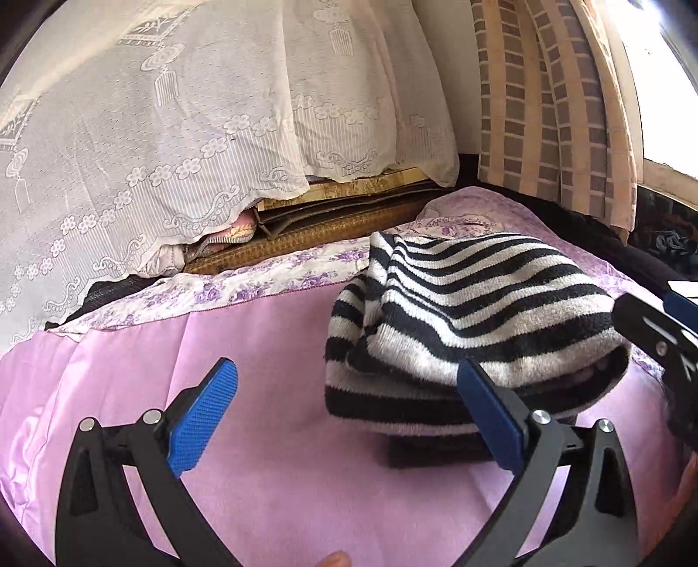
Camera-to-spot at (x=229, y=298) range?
about 0.354 metres

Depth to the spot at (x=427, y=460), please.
about 0.155 metres

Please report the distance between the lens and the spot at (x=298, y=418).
about 0.205 metres

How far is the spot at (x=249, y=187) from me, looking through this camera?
about 0.471 metres

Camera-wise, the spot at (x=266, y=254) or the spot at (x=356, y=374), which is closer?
the spot at (x=356, y=374)

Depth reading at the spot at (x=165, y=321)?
about 0.323 metres

